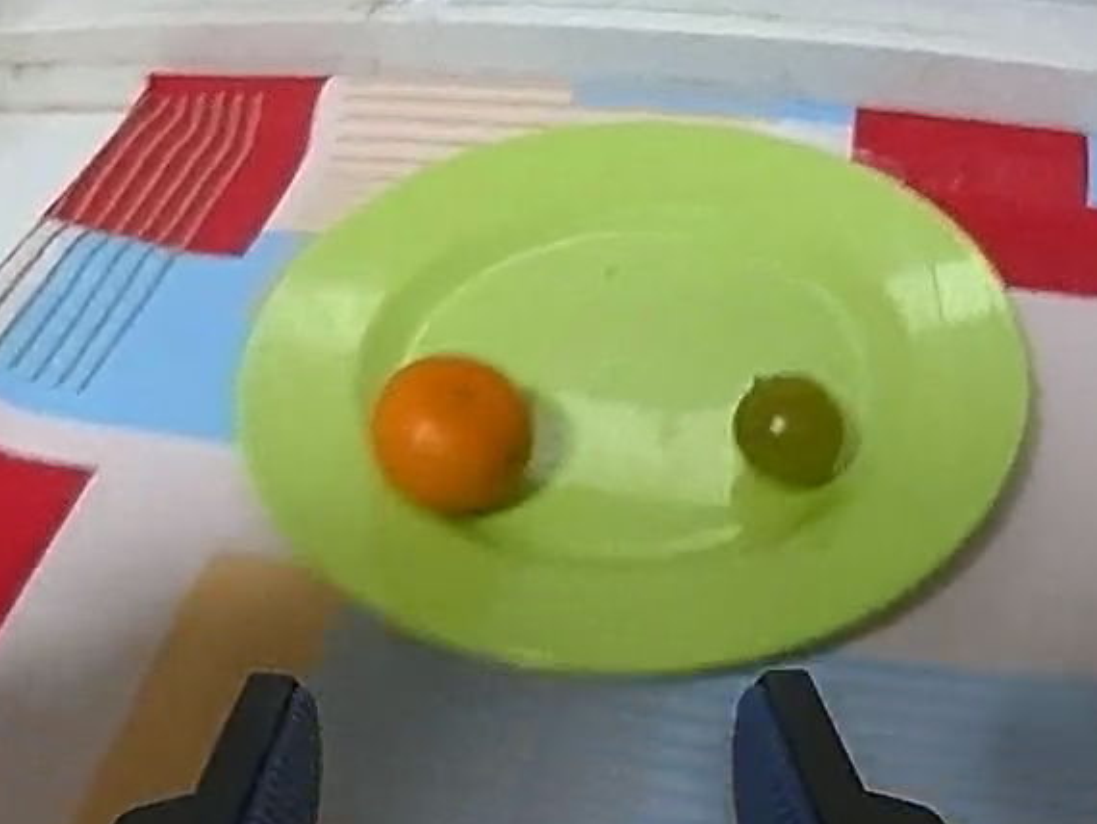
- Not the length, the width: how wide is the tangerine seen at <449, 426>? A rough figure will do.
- My estimate is 4 centimeters.
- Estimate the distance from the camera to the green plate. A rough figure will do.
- It's roughly 37 centimeters from the lens.
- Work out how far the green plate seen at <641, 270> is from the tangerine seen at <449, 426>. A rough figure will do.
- About 11 centimeters.
